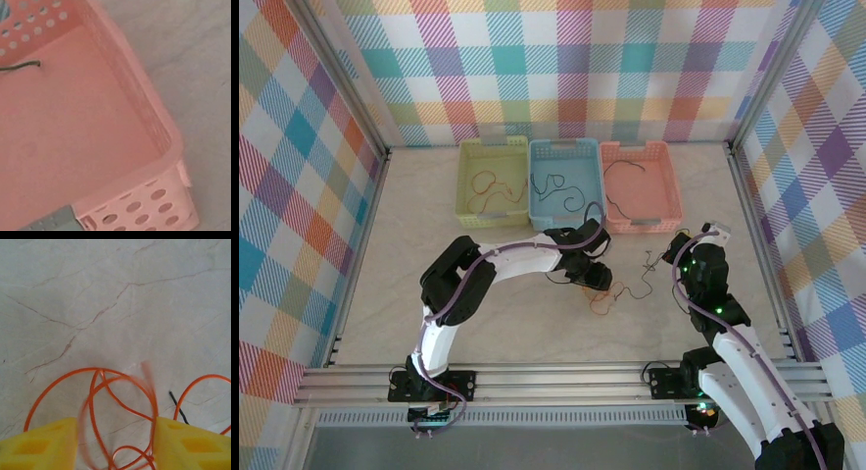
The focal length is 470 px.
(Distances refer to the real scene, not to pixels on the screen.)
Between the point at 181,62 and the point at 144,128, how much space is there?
0.245ft

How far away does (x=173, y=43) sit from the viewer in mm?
419

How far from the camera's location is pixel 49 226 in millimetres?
228

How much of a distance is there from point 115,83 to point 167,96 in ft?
0.164

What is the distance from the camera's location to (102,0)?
510 mm

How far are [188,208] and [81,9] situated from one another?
22.3cm

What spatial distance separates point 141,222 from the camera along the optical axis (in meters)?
0.258

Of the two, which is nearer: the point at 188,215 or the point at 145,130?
the point at 188,215

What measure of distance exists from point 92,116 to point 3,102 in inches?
4.31

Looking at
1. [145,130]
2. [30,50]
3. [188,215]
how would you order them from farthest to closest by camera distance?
1. [30,50]
2. [145,130]
3. [188,215]

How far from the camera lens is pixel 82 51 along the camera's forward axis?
0.454 meters

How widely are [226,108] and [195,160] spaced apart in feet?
0.159

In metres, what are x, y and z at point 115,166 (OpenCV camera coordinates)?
(-0.001, 0.038, 0.345)

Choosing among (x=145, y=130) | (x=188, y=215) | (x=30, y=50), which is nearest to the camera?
(x=188, y=215)

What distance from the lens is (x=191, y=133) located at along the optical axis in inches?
13.65

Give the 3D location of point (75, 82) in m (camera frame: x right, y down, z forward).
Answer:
(-0.038, -0.030, 0.428)

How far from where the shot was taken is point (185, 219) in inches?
11.07

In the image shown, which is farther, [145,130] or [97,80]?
[97,80]

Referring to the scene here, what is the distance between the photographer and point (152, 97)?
0.867 feet

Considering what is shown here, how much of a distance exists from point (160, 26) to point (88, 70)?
7.7 cm

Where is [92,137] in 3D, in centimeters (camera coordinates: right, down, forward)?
(-1.9, 1.7, 37.3)

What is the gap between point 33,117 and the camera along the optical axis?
1.363 feet
